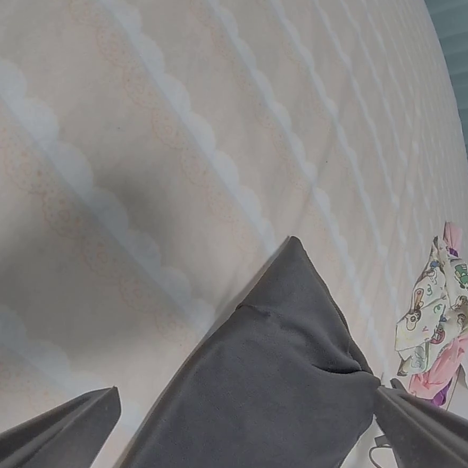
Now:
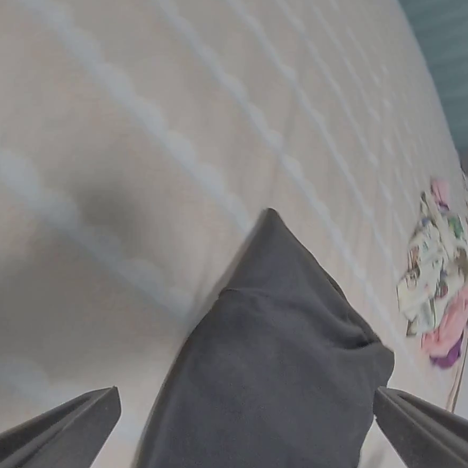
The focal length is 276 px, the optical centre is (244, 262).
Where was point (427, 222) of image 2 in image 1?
[435, 267]
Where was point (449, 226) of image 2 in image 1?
[456, 274]
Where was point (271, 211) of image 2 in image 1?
[294, 239]
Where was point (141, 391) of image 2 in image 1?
[150, 388]
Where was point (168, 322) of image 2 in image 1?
[188, 329]
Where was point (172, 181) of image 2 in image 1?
[212, 199]
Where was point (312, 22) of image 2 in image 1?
[360, 59]
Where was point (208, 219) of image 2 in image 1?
[239, 239]
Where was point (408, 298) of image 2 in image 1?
[405, 338]
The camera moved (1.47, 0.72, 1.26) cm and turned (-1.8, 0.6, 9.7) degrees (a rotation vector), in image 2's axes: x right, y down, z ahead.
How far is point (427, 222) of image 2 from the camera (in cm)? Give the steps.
Same point in image 1: (435, 267)
Lens distortion: too large to triangulate
Estimated depth ≈ 48.6 cm
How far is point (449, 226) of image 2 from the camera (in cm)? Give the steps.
Same point in image 1: (456, 274)
Lens distortion: too large to triangulate
Estimated depth ≈ 48.0 cm
